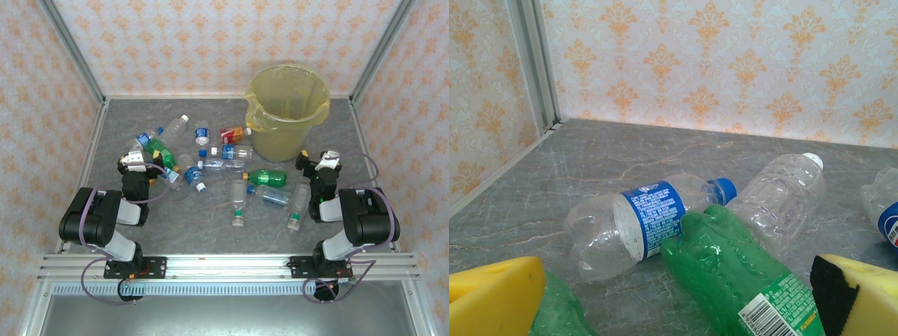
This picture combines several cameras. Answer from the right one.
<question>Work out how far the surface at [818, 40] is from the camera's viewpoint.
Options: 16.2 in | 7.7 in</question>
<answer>16.2 in</answer>
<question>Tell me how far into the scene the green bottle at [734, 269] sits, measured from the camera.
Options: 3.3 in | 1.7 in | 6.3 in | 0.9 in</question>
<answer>6.3 in</answer>
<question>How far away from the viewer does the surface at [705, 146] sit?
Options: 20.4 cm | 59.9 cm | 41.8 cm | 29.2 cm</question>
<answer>41.8 cm</answer>
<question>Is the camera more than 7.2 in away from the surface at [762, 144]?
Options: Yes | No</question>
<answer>Yes</answer>
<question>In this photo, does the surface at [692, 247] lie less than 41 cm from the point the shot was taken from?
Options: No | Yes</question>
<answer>Yes</answer>
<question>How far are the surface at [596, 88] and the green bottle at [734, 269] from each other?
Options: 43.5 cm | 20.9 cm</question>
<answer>43.5 cm</answer>
